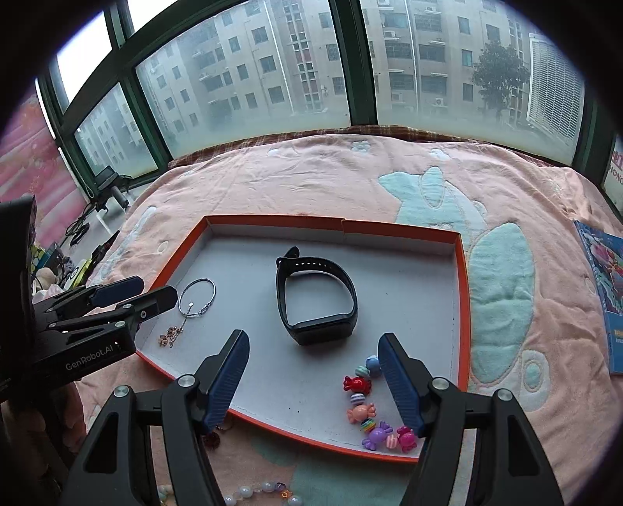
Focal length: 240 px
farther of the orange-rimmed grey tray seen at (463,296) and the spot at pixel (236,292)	spot at pixel (236,292)
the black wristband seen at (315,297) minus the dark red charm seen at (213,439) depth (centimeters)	7.5
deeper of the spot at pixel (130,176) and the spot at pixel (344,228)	spot at pixel (130,176)
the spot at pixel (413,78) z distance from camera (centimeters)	33.1
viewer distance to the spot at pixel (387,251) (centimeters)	22.9
